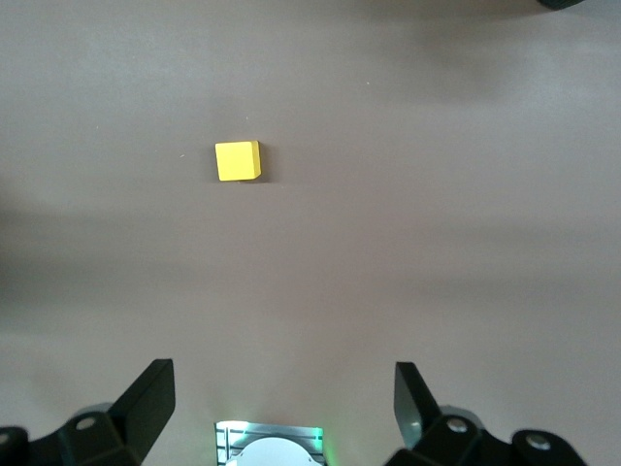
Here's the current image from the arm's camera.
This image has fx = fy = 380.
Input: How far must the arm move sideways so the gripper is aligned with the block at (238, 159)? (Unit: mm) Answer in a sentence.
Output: The sideways correction needed to align the end effector with the block at (238, 159) is 86 mm to the left.
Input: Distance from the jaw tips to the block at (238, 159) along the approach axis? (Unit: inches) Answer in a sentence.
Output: The axial distance from the jaws to the block at (238, 159) is 14.0 in.
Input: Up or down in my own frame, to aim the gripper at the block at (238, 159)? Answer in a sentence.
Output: In the tool frame, the vertical direction toward the block at (238, 159) is up.
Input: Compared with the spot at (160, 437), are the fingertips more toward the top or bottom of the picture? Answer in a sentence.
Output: The fingertips are closer to the top edge than the spot at (160, 437).
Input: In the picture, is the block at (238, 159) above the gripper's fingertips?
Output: Yes.
